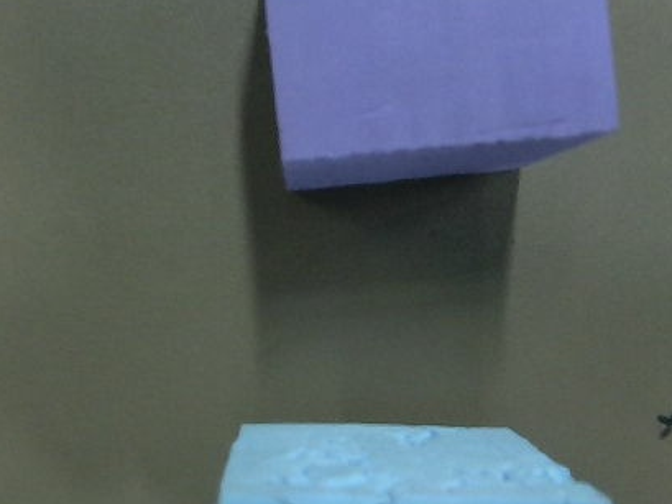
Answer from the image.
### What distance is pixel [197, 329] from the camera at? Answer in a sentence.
The camera sees pixel [197, 329] at a depth of 189 mm.

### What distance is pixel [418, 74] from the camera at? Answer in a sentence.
The camera sees pixel [418, 74] at a depth of 133 mm.

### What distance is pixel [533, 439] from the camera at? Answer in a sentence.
The camera sees pixel [533, 439] at a depth of 193 mm.

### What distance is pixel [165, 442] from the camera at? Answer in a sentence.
The camera sees pixel [165, 442] at a depth of 188 mm.

